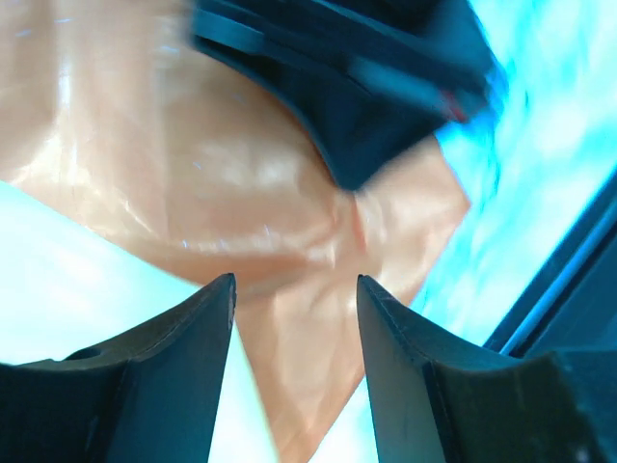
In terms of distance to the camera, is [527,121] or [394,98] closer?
[394,98]

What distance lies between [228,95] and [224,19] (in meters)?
0.095

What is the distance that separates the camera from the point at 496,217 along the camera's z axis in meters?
0.235

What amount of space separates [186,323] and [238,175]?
12.0cm

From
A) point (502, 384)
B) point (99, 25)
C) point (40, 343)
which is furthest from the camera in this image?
point (40, 343)

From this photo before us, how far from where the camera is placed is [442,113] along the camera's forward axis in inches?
4.89

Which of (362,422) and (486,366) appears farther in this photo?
(362,422)

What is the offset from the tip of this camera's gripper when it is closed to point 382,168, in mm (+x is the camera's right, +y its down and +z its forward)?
(41, -52, 35)

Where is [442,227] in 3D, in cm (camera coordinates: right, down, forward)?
(8.1, -0.6, 23.1)

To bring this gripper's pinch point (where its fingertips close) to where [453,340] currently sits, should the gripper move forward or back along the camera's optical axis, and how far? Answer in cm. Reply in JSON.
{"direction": "back", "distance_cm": 6.4}

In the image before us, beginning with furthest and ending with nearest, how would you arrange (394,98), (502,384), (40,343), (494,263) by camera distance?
1. (494,263)
2. (40,343)
3. (394,98)
4. (502,384)

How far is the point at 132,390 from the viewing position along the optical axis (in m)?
0.065

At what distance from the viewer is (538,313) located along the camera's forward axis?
26.5cm

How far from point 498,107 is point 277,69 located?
5.87 inches

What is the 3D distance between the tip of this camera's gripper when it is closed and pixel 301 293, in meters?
0.082

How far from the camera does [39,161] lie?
0.184 metres

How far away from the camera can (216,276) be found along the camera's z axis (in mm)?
218

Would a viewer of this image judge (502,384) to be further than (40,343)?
No

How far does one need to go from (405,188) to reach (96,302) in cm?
18.8

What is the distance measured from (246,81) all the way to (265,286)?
11.3 cm

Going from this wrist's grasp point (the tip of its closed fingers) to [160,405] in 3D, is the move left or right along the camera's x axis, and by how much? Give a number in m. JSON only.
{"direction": "left", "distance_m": 0.025}

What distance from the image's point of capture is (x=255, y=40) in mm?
104

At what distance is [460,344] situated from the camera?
0.081 m

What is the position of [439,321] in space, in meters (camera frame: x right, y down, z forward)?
(0.086, 0.057, 0.253)

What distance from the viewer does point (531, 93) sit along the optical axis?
21.4cm

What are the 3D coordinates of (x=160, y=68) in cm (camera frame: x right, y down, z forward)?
(-7.2, -8.0, 18.0)

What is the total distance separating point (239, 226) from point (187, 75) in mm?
80
